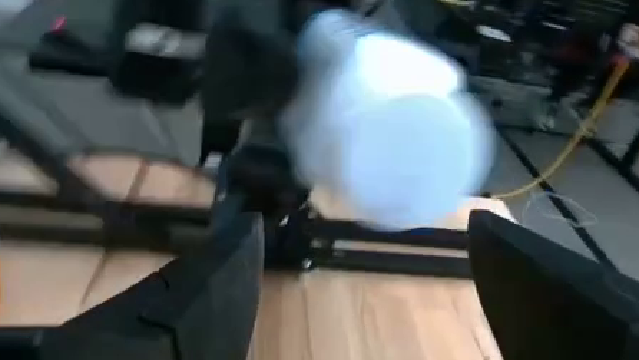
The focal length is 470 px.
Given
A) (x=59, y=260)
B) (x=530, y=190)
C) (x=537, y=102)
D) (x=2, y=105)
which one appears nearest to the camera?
(x=2, y=105)

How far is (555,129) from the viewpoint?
116.10 inches

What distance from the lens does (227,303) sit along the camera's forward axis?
79mm

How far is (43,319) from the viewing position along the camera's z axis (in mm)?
447

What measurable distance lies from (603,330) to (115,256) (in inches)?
21.11

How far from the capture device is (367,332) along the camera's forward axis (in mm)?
505

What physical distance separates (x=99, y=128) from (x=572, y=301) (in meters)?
0.74

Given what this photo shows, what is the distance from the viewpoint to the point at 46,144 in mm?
465

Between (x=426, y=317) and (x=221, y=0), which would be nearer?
(x=221, y=0)

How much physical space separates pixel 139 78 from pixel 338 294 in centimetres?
38.5

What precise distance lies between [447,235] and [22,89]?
0.68 m

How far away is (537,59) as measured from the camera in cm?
212.4

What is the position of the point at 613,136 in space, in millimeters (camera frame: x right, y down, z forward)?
(1975, -288, 3039)

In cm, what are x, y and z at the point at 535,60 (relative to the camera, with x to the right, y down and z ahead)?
(102.1, -56.3, 213.8)

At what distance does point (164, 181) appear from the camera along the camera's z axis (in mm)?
631

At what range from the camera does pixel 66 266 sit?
500 mm

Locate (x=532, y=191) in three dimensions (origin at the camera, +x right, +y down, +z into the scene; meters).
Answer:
(1.102, 0.058, 2.381)

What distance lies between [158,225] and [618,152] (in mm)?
3148

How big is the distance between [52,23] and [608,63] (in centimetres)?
225.8

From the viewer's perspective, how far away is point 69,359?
4.0cm

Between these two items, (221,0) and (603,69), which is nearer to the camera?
(221,0)

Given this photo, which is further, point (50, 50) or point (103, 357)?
point (50, 50)

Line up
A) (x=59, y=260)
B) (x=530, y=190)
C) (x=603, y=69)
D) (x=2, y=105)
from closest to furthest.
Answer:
(x=2, y=105) → (x=59, y=260) → (x=603, y=69) → (x=530, y=190)
